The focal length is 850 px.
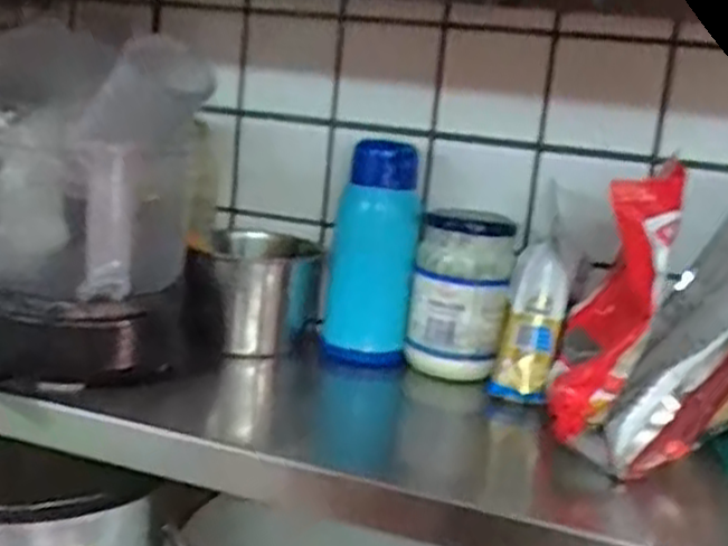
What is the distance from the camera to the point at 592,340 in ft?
2.194

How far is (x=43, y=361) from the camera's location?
26.61 inches

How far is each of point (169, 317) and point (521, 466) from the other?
0.321 meters

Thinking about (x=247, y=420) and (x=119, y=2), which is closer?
(x=247, y=420)

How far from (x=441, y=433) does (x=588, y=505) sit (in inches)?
6.65

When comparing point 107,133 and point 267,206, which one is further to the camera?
point 267,206

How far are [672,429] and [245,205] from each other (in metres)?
0.484

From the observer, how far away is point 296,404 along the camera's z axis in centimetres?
81.3

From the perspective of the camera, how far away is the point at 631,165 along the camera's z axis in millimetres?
739

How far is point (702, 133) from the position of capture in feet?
2.363

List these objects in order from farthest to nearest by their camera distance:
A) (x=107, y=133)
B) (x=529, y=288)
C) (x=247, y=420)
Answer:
(x=247, y=420) > (x=529, y=288) > (x=107, y=133)

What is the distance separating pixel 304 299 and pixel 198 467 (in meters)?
0.231

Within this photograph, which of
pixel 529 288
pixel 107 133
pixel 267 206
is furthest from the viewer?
pixel 267 206

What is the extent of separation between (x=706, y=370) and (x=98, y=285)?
1.394 feet

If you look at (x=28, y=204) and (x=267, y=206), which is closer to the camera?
(x=28, y=204)

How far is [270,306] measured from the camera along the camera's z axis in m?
0.778

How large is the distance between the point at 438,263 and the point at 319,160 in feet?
0.654

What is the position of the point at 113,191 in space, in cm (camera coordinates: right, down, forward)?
(-17.3, -5.6, 58.7)

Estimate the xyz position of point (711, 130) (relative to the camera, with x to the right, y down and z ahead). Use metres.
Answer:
(0.296, -0.121, 0.718)

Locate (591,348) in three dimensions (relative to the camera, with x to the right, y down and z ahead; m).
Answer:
(0.177, 0.059, 0.659)

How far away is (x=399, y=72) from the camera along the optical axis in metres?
0.812

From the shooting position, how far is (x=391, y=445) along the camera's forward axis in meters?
0.780

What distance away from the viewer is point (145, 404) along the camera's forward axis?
2.255 ft
